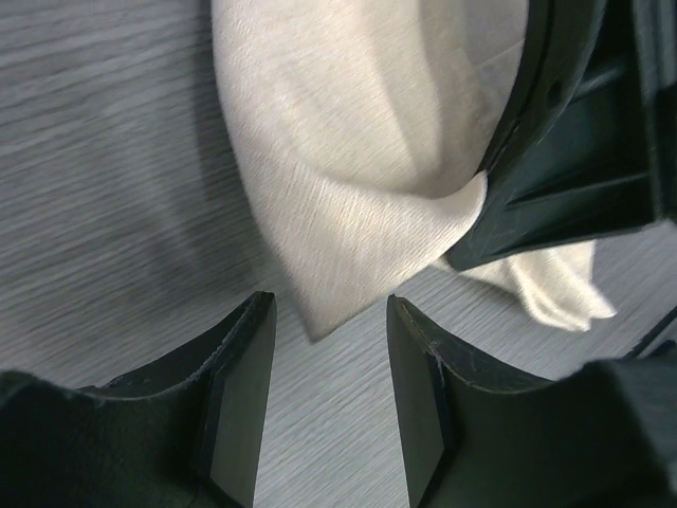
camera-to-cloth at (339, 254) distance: 14.3 centimetres
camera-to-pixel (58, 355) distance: 12.8 centimetres
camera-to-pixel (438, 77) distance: 17.9 centimetres
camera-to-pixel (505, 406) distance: 4.8 centimetres
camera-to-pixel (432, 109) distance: 17.9 centimetres
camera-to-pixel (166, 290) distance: 14.1 centimetres
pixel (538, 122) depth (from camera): 14.3 centimetres
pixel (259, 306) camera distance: 12.9 centimetres
